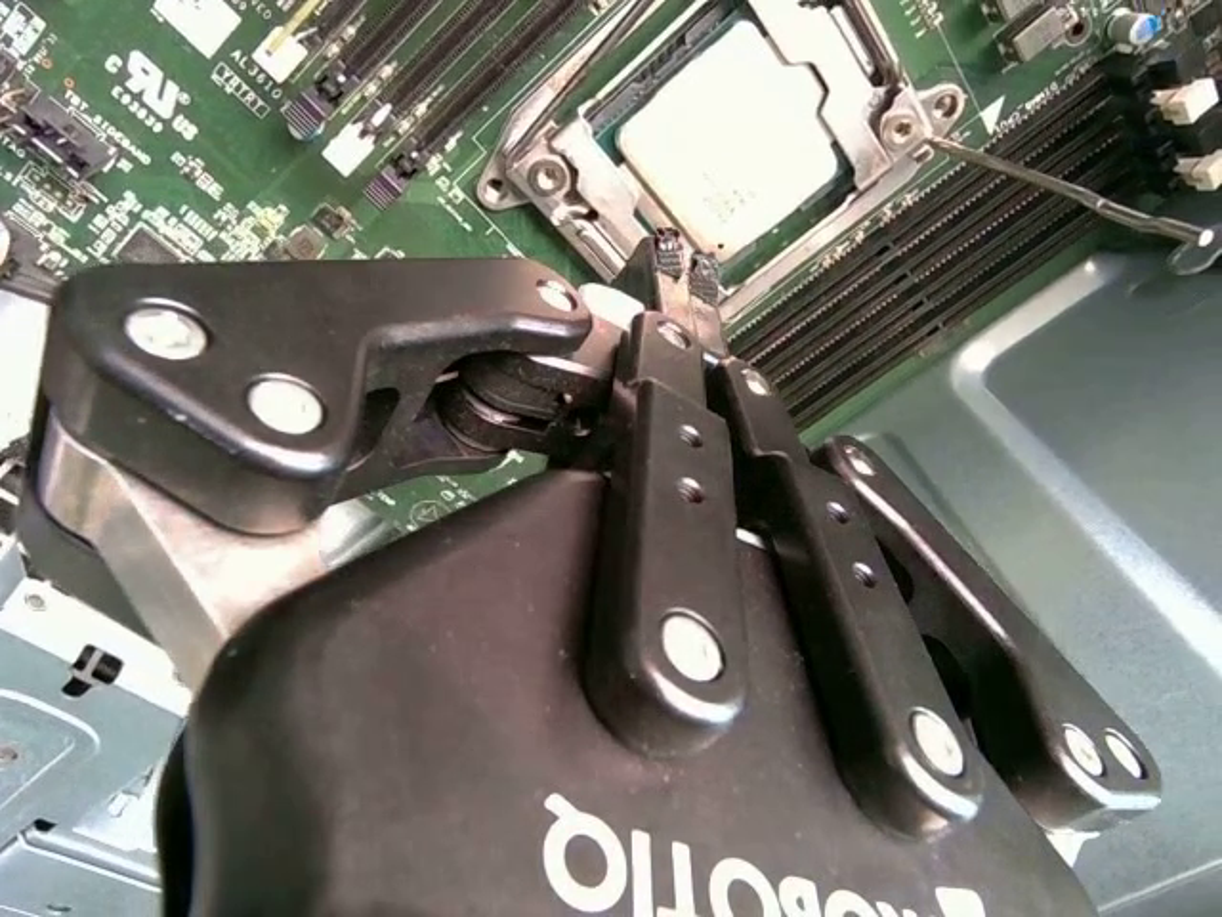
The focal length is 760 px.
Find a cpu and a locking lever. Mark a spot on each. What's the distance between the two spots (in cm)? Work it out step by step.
Cpu: at (736, 136), depth ≈ 17.1 cm
Locking lever: at (1070, 191), depth ≈ 14.3 cm
Gap in the image plane ≈ 6.3 cm
Depth gap = 17.1 − 14.3 = 2.8 cm
Straight-line distance = √(gap in the image plane² + depth gap²) = √(6.3² + 2.8²) = 6.9 cm
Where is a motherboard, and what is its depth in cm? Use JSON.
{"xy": [191, 180], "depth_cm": 17.2}
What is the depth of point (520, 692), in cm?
6.7
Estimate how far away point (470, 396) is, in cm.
12.4
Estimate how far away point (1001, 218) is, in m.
0.195
